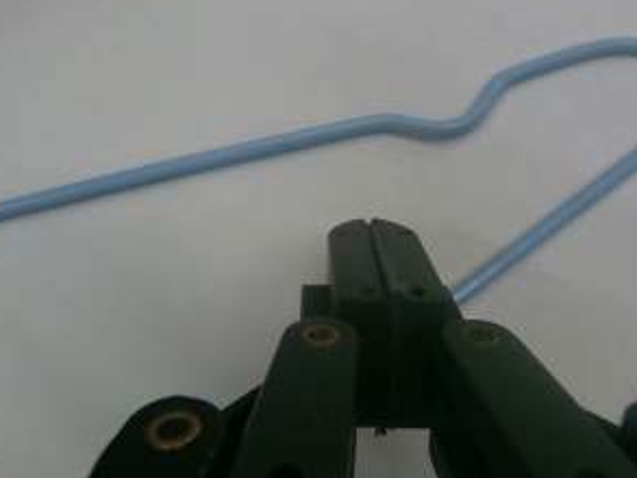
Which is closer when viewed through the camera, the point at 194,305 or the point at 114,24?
the point at 194,305

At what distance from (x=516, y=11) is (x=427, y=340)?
0.115 meters

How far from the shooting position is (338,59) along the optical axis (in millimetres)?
141

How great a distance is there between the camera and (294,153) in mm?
133

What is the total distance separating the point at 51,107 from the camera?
0.145 meters

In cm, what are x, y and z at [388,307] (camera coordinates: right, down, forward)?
(1.1, 1.1, 7.4)

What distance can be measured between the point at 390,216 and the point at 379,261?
42 millimetres

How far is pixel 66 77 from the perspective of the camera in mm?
148

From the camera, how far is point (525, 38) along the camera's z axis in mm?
137

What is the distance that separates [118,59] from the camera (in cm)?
14.8

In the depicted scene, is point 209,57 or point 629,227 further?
point 209,57

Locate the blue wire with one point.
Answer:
(577, 205)

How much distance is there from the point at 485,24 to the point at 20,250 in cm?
14.9

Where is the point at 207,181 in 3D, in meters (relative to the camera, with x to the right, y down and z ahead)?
(-0.031, -0.016, 0.133)

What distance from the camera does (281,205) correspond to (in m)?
0.129

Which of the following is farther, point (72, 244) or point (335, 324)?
point (72, 244)

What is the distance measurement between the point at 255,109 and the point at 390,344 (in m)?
0.089

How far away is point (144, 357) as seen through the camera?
12.1 cm
